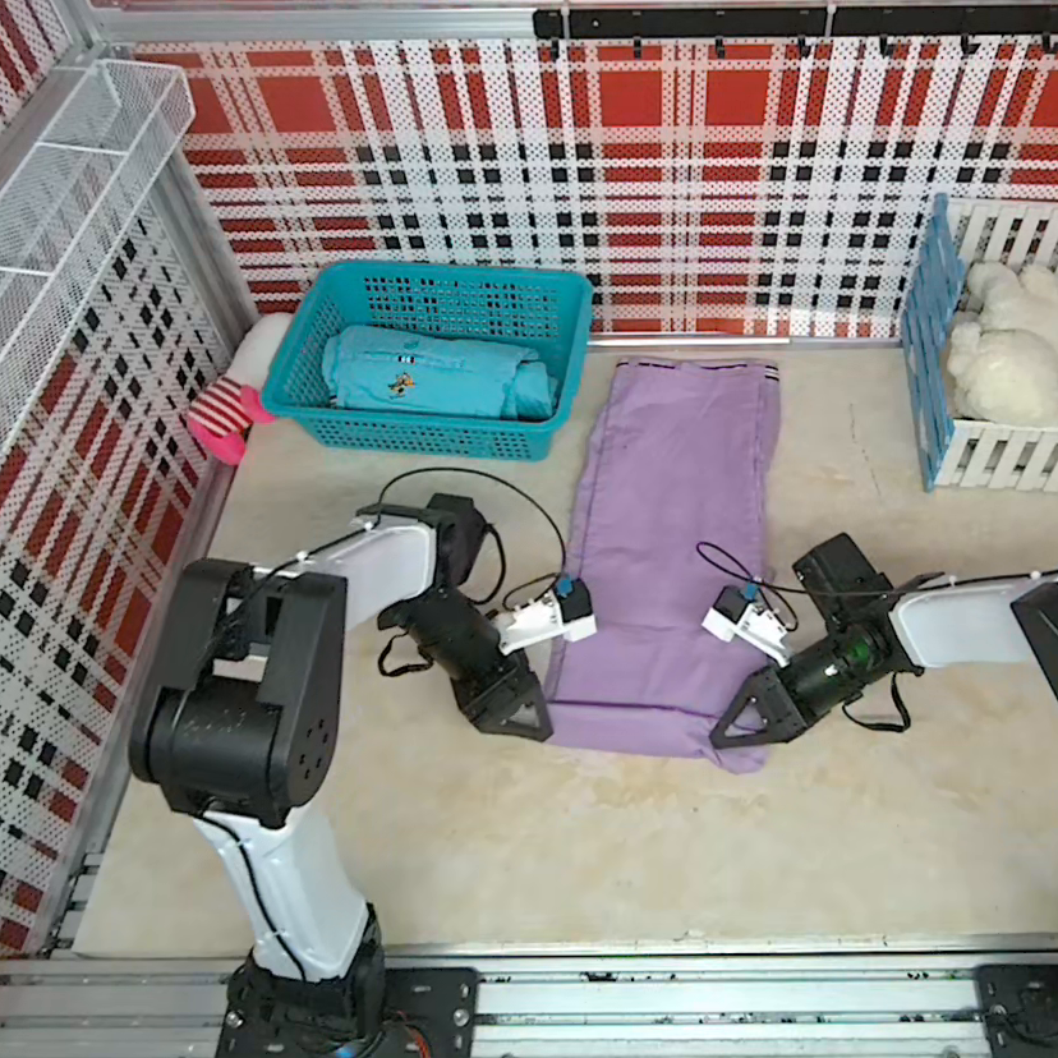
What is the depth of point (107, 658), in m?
0.968
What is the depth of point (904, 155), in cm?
107.2
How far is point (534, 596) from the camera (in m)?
0.844
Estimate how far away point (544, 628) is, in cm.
84.8
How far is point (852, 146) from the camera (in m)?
1.068
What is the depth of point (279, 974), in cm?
63.5
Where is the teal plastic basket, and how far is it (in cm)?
(372, 364), 110.2 cm
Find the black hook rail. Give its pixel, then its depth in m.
(1053, 24), 0.902 m
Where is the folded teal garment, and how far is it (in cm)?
(362, 368), 110.6 cm
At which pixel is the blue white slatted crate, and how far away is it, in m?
(1048, 343), 1.040 m
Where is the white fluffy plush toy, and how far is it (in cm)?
(1010, 364), 98.1 cm
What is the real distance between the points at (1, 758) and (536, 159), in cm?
78.5
